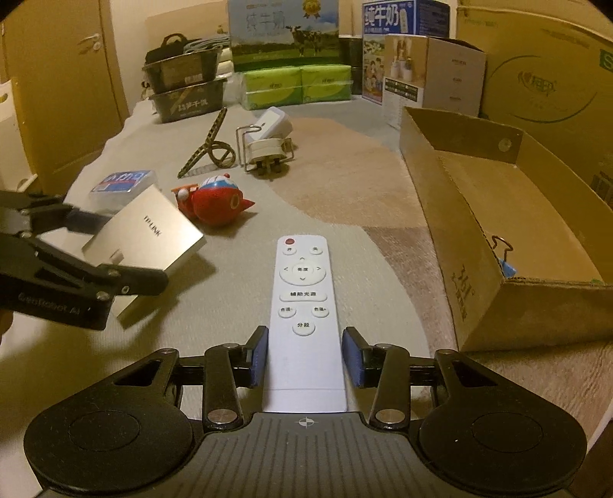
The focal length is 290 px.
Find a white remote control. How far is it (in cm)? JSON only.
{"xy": [305, 379], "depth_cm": 11.4}
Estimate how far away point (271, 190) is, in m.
0.293
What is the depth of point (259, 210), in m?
0.267
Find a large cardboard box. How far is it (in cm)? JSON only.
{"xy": [484, 179], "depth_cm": 31.0}
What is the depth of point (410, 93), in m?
0.375
